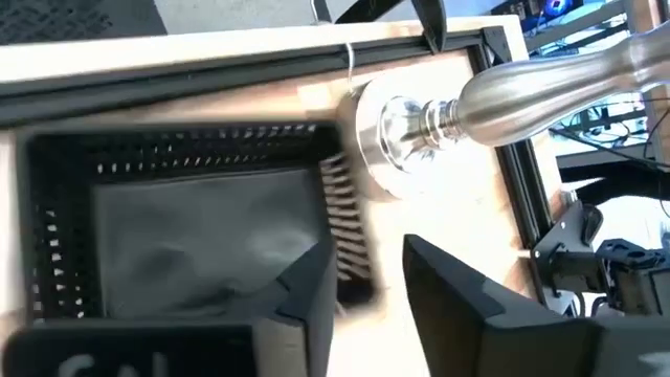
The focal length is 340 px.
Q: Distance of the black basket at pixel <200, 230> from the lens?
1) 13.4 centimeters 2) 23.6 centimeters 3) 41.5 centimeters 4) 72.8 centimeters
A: 2
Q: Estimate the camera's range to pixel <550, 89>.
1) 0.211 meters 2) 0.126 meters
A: 1
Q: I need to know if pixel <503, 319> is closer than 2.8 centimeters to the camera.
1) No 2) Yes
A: 1
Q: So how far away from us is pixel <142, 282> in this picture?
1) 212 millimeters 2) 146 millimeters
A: 1
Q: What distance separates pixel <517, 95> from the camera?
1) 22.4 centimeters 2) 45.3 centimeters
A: 1
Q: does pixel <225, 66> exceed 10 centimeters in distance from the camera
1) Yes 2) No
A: 1
